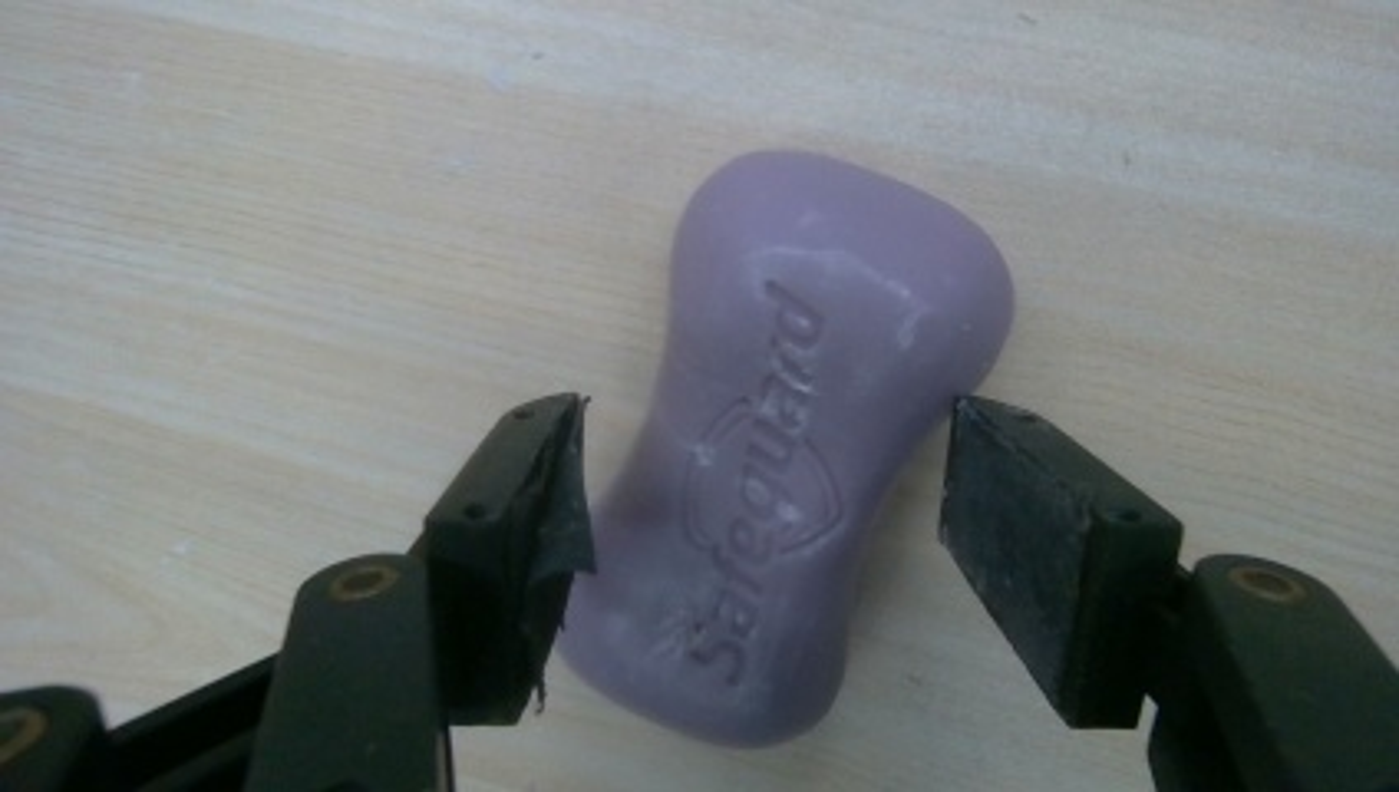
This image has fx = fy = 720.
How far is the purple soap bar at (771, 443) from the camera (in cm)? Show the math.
True size ≈ 8.2 cm
Opposite edges: (655, 716), (885, 179)
Size in pixels = √((885 − 655)² + (716 − 179)²) = 584 px
Depth = focal length × true size / size in pixels = 720 × 8.2 / 584 = 10.1 cm
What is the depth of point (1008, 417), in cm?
8.8
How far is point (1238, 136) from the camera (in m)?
0.116
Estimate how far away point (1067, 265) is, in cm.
12.3
